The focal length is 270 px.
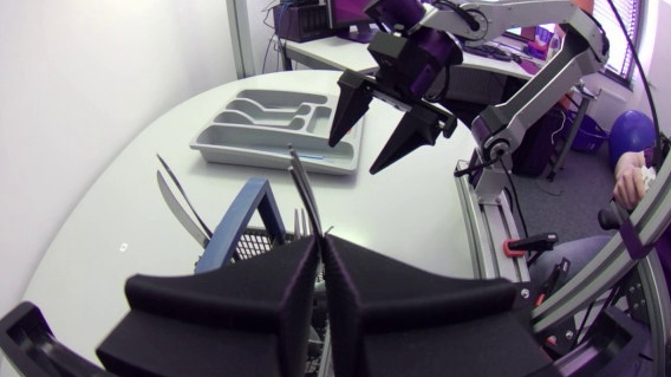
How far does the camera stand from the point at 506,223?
0.39 metres

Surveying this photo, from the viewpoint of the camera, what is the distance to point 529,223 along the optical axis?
4.185ft

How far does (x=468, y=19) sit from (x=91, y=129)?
85.7 centimetres

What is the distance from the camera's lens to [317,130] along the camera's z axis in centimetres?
62.2

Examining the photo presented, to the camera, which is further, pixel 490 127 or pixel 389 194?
pixel 389 194

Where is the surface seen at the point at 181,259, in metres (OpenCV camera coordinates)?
(-0.253, 0.123, 0.382)

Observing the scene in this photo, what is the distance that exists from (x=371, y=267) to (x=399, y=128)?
0.741 feet

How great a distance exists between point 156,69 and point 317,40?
86.6 centimetres

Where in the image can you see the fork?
[304, 189]

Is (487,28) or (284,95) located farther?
(284,95)

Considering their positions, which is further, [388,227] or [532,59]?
[532,59]

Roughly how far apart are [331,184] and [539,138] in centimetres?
158.9

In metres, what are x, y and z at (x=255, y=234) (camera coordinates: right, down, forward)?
(-0.090, 0.054, 0.294)

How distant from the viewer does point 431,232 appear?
429mm

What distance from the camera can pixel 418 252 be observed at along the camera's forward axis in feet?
1.32

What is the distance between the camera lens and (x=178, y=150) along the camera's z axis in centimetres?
58.8

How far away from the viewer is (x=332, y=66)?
1051mm

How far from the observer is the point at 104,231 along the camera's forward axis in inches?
15.80
